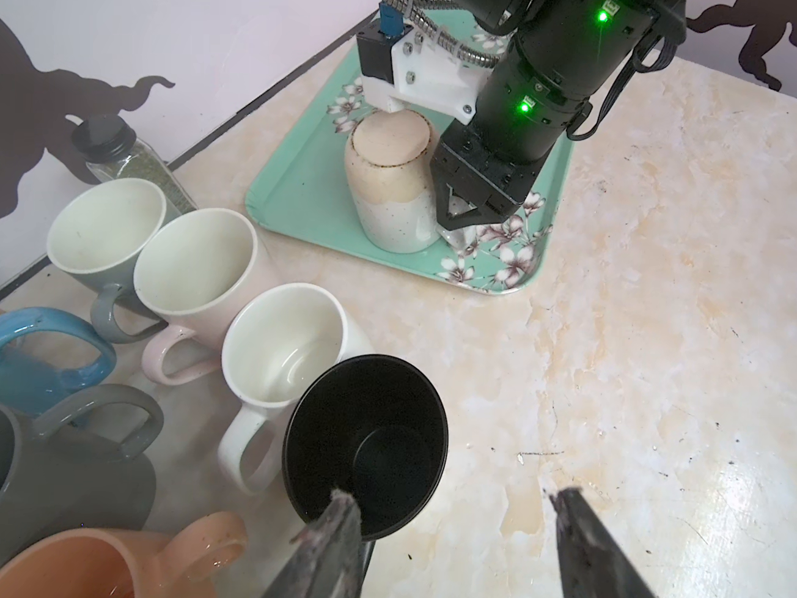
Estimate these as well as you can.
Lateral shift needed to align the end effector with the white cup near [283, 344]? left 0.131 m
Lateral shift needed to align the end effector with the black cup near [366, 439]? left 0.061 m
Lateral shift needed to align the end effector with the mug near [389, 191]? left 0.046 m
How far does the hand need to go straight ahead to be even with the mug near [389, 191]? 0.266 m
how far is the white cup near [283, 344] in front of gripper along the direction its pointing 0.215 m
